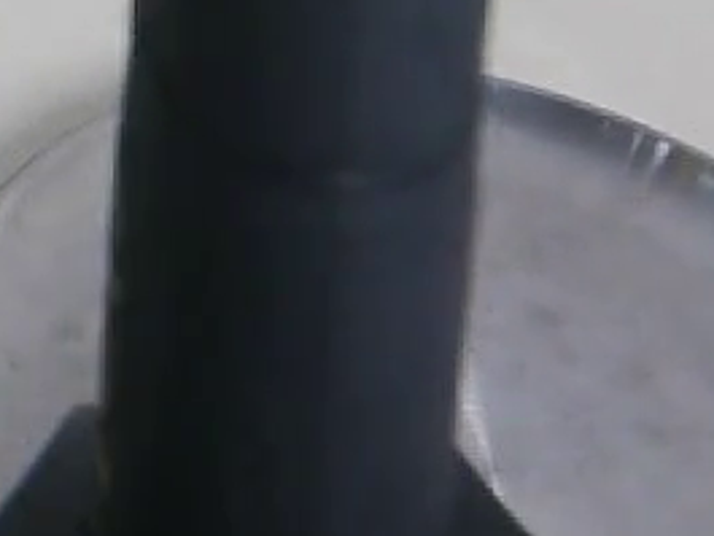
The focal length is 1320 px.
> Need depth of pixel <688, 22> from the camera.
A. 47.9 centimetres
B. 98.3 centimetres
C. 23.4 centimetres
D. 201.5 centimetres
A.
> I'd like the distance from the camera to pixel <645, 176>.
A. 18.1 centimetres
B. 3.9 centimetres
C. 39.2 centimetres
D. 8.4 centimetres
C.
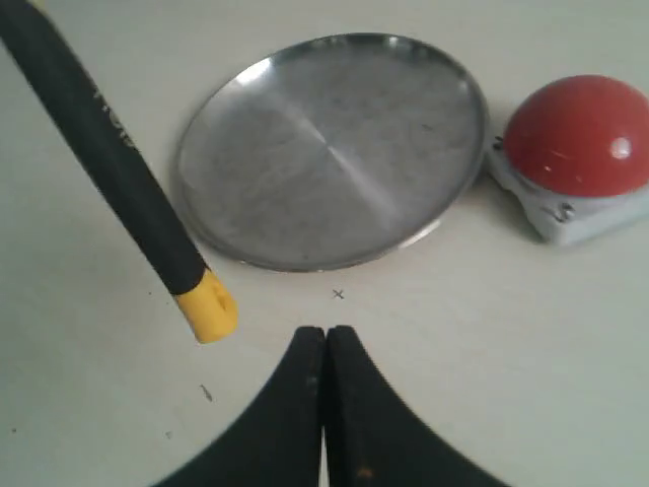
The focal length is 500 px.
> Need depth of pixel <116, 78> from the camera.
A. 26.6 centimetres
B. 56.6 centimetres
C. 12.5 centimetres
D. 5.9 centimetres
B.
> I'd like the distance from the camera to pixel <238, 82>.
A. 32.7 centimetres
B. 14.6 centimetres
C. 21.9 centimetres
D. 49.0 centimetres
D.
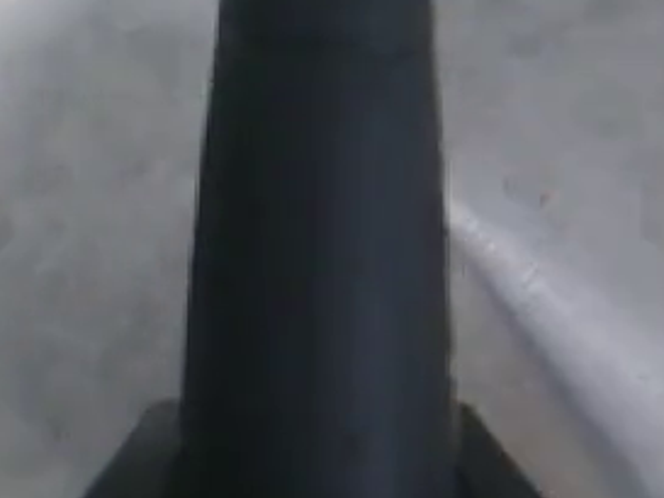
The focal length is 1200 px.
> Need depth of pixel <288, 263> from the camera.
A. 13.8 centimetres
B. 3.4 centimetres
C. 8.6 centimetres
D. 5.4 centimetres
C.
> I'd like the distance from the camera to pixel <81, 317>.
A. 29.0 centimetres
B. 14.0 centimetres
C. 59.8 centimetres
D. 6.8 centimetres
A.
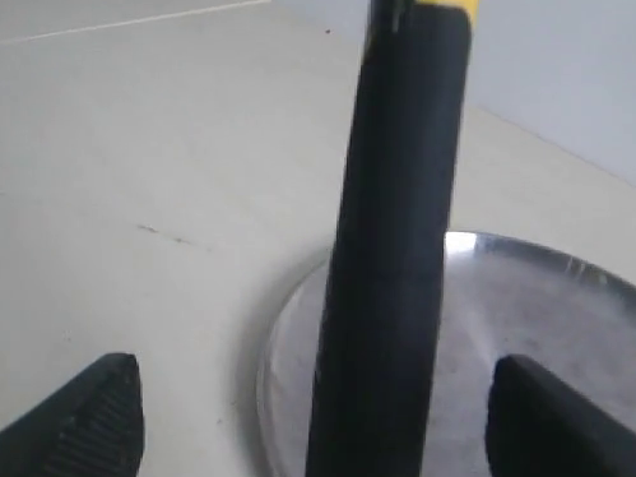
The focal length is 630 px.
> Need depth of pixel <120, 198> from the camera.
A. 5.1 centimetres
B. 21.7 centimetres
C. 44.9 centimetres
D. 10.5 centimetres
C.
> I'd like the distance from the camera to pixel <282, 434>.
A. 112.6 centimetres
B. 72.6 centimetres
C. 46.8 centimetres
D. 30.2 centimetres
D.
